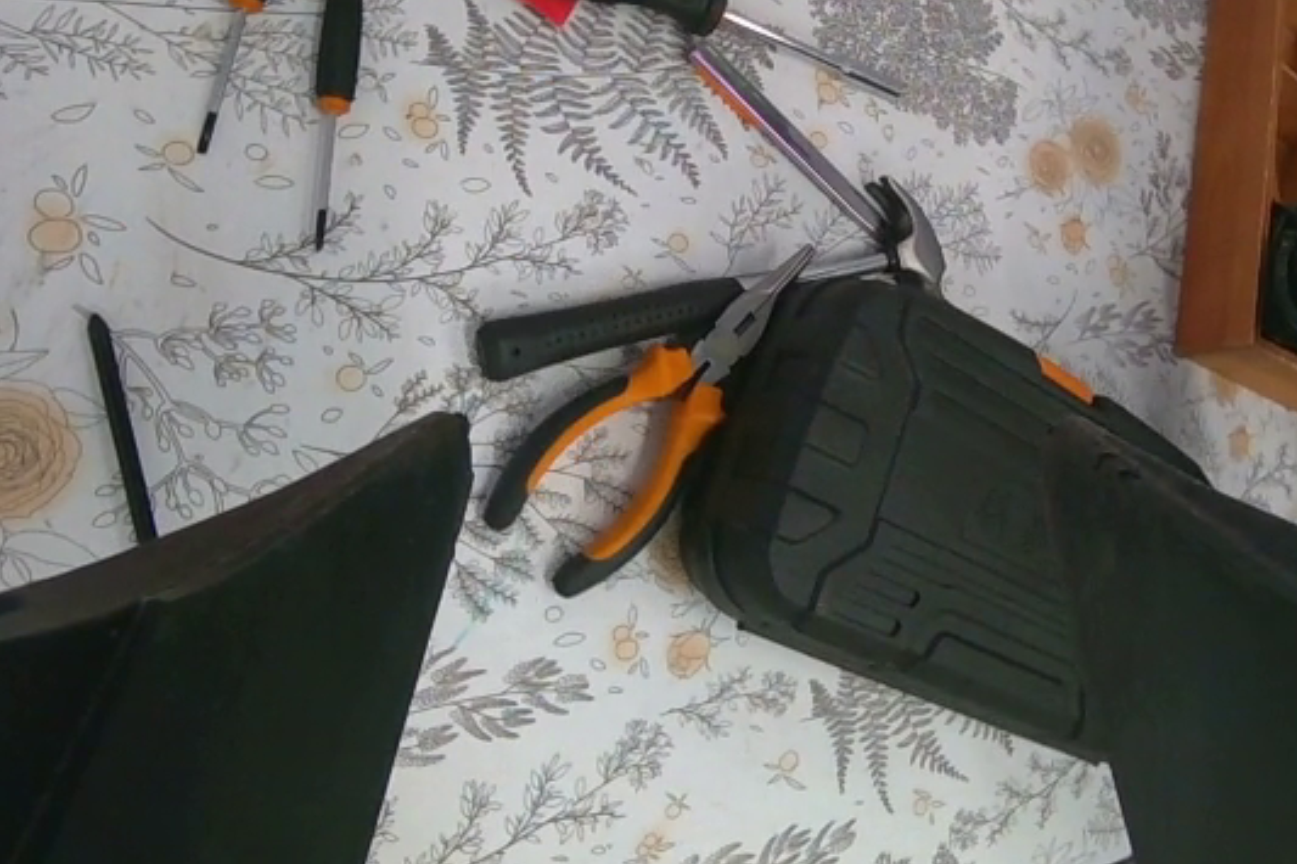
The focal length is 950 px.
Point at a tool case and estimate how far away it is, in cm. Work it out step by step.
Location: (862, 500)
Opposite edges: (868, 674), (998, 331)
Size in the image = √((998 - 868)² + (674 - 331)²) = 367 px
Physical size ≈ 14.0 cm
Distance from the camera = focal length × physical size / size in the image = 950 × 14.0 / 367 = 36.2 cm
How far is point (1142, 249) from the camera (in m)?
0.54
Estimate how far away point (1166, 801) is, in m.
0.10
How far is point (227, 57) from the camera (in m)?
0.31
